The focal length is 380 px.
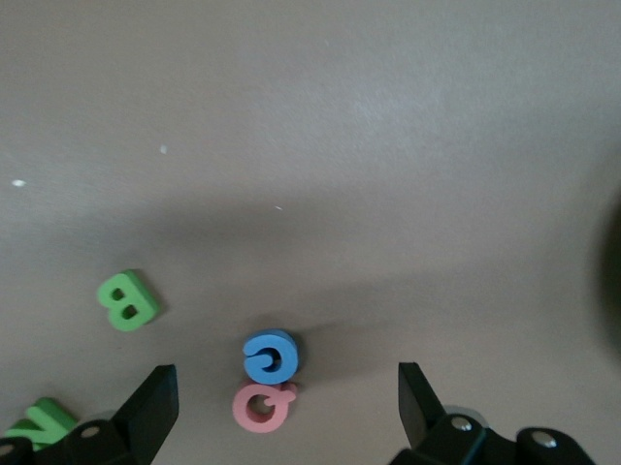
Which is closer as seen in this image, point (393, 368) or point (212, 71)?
point (212, 71)

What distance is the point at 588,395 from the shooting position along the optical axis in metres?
0.231

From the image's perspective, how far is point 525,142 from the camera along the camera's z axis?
0.669 ft

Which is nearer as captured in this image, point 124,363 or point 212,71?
point 212,71

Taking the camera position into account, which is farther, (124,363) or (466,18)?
(124,363)

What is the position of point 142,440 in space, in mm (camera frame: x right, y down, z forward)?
(-54, 65, 118)

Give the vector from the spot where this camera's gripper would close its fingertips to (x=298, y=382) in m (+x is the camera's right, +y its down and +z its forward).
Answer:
(0.002, 0.030, 0.063)

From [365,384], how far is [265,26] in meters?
0.209

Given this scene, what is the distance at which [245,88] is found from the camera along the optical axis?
0.197 metres

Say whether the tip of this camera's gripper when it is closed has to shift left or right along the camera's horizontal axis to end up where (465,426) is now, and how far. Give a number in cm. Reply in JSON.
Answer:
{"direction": "right", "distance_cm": 5.2}

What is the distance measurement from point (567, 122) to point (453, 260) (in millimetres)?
96

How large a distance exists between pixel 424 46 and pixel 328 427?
8.94 inches

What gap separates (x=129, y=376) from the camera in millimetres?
224

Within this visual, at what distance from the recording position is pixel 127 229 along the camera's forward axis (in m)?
0.209

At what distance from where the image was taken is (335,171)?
0.205 meters

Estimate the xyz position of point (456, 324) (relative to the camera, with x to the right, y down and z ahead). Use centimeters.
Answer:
(8.5, 5.3, 22.1)

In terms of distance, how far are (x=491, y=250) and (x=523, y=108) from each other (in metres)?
0.079

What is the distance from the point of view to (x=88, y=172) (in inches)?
8.01

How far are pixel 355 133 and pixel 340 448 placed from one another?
0.631 feet

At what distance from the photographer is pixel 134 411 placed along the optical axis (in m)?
0.114

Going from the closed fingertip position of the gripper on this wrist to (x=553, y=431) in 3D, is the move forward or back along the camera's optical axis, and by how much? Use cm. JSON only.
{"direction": "back", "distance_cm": 6.7}

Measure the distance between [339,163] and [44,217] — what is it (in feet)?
0.547

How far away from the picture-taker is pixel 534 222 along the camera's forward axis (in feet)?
0.694

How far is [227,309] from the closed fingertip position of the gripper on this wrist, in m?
0.068

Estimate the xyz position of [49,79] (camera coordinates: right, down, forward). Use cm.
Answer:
(-13.8, -8.1, 19.5)
